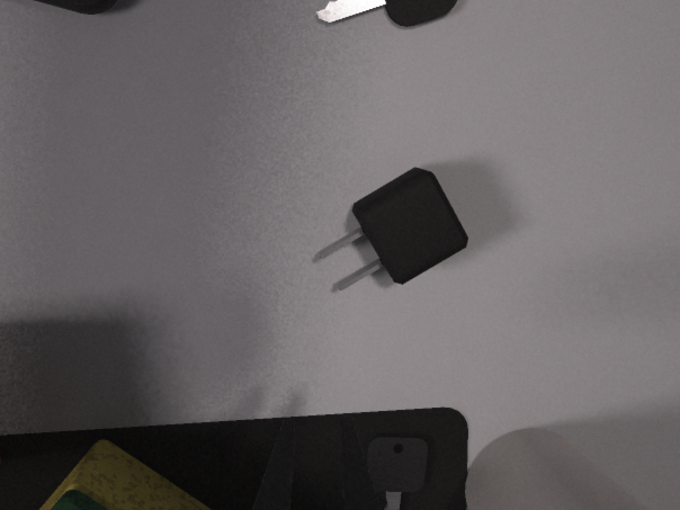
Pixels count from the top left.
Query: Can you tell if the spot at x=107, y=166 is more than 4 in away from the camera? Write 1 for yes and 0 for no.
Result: 1
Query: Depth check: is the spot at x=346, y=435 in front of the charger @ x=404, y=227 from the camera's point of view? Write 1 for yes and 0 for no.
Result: 1
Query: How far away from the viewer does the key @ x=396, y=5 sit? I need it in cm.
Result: 18.7 cm
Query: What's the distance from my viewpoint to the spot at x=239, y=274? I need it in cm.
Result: 20.5 cm
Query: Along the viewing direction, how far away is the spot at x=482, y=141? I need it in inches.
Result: 7.9 in
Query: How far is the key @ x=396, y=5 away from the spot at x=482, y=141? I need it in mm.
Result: 53 mm
